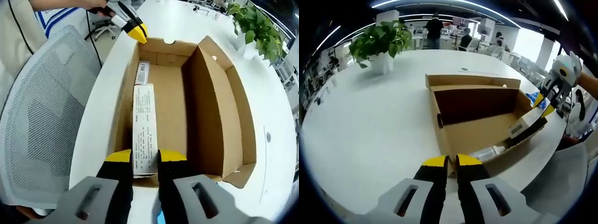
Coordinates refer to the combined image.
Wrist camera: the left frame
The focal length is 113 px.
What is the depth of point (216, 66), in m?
0.25
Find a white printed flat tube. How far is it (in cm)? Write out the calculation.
Position in the image: (145, 135)
Opposite edges: (132, 130), (156, 131)
Size in the image = sqrt((156 - 132)**2 + (131 - 130)**2) = 24 px
Real size ~ 2.7 cm
Distance = focal length * real size / size in the image = 113 * 2.7 / 24 = 12.7 cm
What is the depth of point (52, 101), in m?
0.19
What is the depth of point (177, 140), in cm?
21.4
